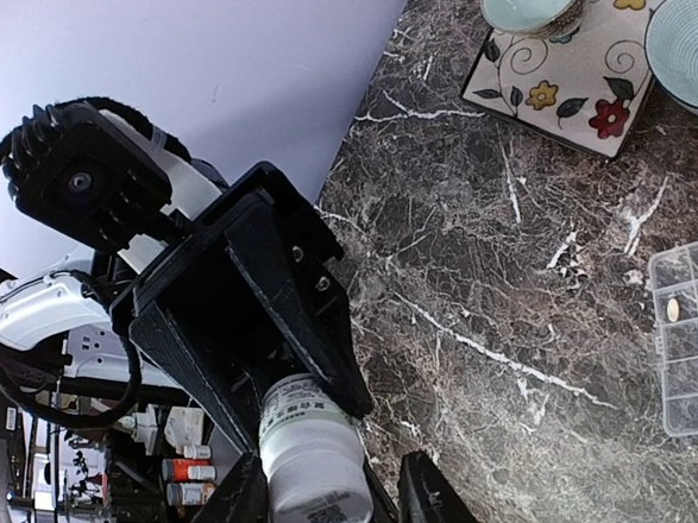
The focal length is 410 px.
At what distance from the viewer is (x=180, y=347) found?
0.434 ft

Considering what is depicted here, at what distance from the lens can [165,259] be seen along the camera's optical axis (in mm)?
158

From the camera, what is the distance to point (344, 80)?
2.104ft

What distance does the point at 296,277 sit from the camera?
0.13 metres

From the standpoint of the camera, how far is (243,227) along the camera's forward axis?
0.14 m

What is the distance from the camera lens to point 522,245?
0.35 meters

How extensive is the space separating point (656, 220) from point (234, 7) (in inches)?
23.43

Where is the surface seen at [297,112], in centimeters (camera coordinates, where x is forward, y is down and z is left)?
(63.5, -24.5, 8.3)

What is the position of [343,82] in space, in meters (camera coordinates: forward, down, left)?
(0.642, -0.301, 0.008)

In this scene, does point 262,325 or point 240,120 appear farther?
point 240,120

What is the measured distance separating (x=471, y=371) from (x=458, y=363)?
0.060 ft

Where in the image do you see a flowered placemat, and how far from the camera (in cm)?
(558, 90), 32.6 cm

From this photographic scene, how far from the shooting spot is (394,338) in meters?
0.46

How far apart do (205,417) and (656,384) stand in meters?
0.93

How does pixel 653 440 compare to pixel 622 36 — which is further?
pixel 622 36

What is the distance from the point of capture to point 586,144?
0.949 ft

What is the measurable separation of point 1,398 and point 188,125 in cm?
71.8

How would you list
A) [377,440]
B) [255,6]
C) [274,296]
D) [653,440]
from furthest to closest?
[255,6] > [377,440] > [653,440] > [274,296]
